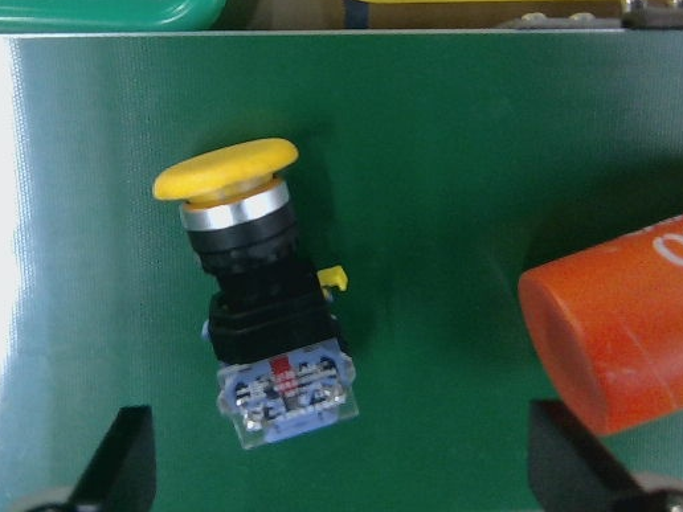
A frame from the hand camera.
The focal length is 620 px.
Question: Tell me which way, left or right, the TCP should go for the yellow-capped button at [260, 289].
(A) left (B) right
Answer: A

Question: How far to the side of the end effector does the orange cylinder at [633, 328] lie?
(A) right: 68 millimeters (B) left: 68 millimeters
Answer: A

